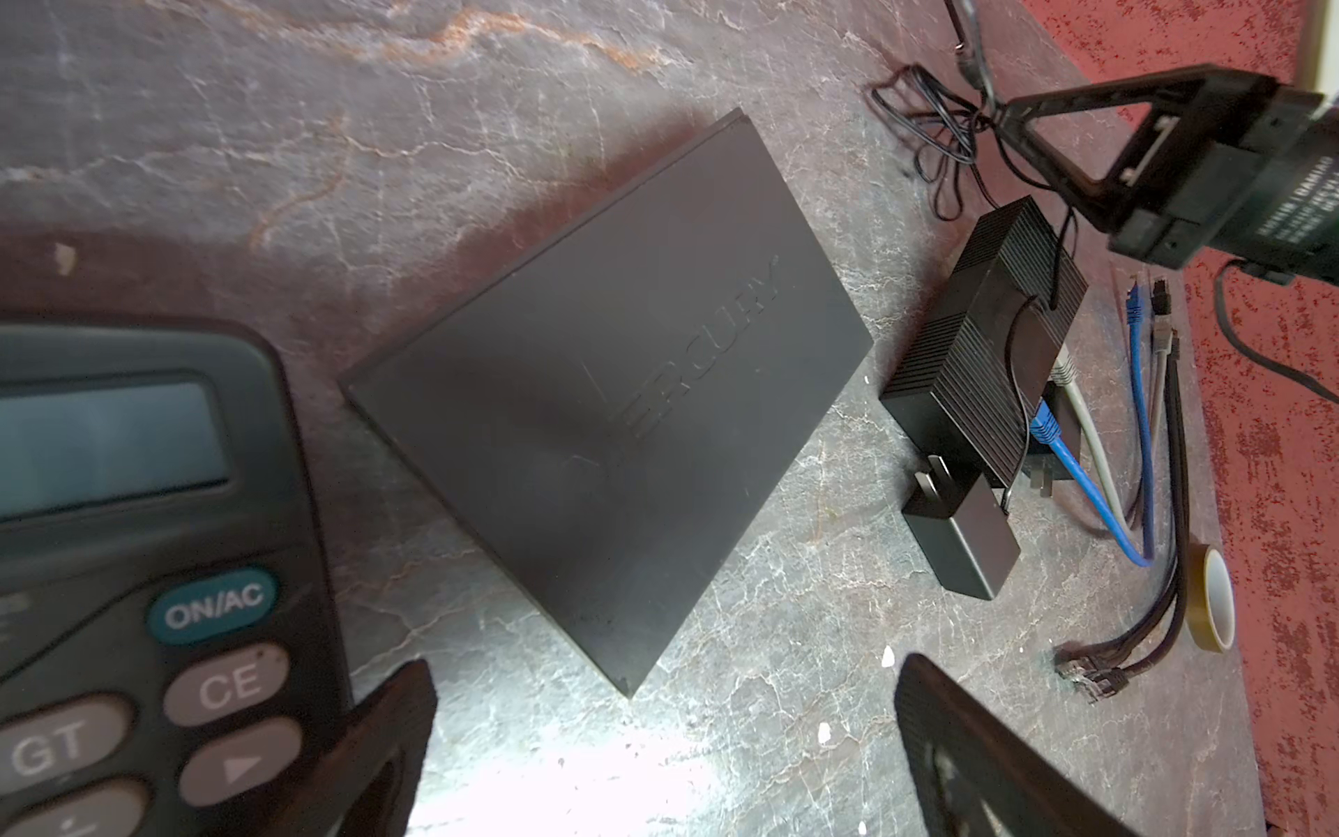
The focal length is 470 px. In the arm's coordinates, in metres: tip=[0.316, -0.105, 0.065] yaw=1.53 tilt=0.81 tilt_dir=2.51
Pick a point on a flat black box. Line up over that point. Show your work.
Flat black box: pixel (609, 406)
Going straight down, the gripper lands at: (595, 648)
Error right in the image ≈ 0.002 m
Error up in the image ≈ 0.060 m
Image right, in the arm's axes = (cos(yaw), sin(yaw)) = (cos(1.53), sin(1.53)) = (0.041, 0.999)
Image up, in the arm's axes = (-sin(yaw), cos(yaw)) = (-0.999, 0.041)
Move = error right × image right + error up × image up = 0.002 × (0.041, 0.999) + 0.060 × (-0.999, 0.041) = (-0.060, 0.004) m
Target = tip + move = (0.316, -0.105) + (-0.060, 0.004) = (0.256, -0.101) m
Distance to move = √((-0.060)² + 0.004²) = 0.060 m
Lined up before the move (within 0.02 m)? 0.060 ≥ 0.02, so no
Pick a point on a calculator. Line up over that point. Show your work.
Calculator: pixel (146, 580)
Going straight down, the gripper lands at: (595, 648)
Error right in the image ≈ -0.085 m
Error up in the image ≈ 0.023 m
Image right, in the arm's axes = (cos(yaw), sin(yaw)) = (cos(1.53), sin(1.53)) = (0.041, 0.999)
Image up, in the arm's axes = (-sin(yaw), cos(yaw)) = (-0.999, 0.041)
Move = error right × image right + error up × image up = -0.085 × (0.041, 0.999) + 0.023 × (-0.999, 0.041) = (-0.026, -0.084) m
Target = tip + move = (0.316, -0.105) + (-0.026, -0.084) = (0.290, -0.189) m
Distance to move = √((-0.026)² + (-0.084)²) = 0.088 m
Lined up before the move (within 0.02 m)? 0.088 ≥ 0.02, so no
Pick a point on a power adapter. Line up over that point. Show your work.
Power adapter: pixel (957, 537)
Going straight down, the gripper lands at: (595, 648)
Error right in the image ≈ 0.175 m
Error up in the image ≈ 0.020 m
Image right, in the arm's axes = (cos(yaw), sin(yaw)) = (cos(1.53), sin(1.53)) = (0.041, 0.999)
Image up, in the arm's axes = (-sin(yaw), cos(yaw)) = (-0.999, 0.041)
Move = error right × image right + error up × image up = 0.175 × (0.041, 0.999) + 0.020 × (-0.999, 0.041) = (-0.013, 0.176) m
Target = tip + move = (0.316, -0.105) + (-0.013, 0.176) = (0.303, 0.071) m
Distance to move = √((-0.013)² + 0.176²) = 0.176 m
Lined up before the move (within 0.02 m)? 0.176 ≥ 0.02, so no
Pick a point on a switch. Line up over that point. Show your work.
Switch: pixel (987, 363)
Going straight down, the gripper lands at: (595, 648)
Error right in the image ≈ 0.205 m
Error up in the image ≈ 0.099 m
Image right, in the arm's axes = (cos(yaw), sin(yaw)) = (cos(1.53), sin(1.53)) = (0.041, 0.999)
Image up, in the arm's axes = (-sin(yaw), cos(yaw)) = (-0.999, 0.041)
Move = error right × image right + error up × image up = 0.205 × (0.041, 0.999) + 0.099 × (-0.999, 0.041) = (-0.090, 0.209) m
Target = tip + move = (0.316, -0.105) + (-0.090, 0.209) = (0.226, 0.104) m
Distance to move = √((-0.090)² + 0.209²) = 0.228 m
Lined up before the move (within 0.02 m)? 0.228 ≥ 0.02, so no
